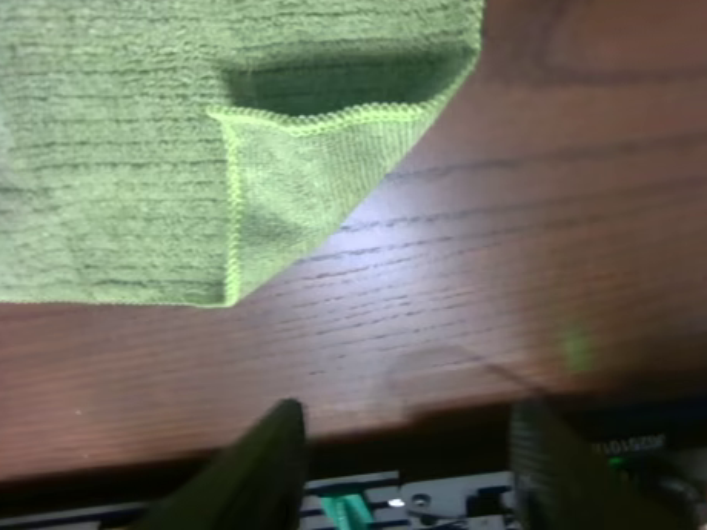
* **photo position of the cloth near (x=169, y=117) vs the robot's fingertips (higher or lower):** higher
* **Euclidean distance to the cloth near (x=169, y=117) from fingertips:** 12.7 centimetres
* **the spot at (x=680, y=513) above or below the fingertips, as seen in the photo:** below
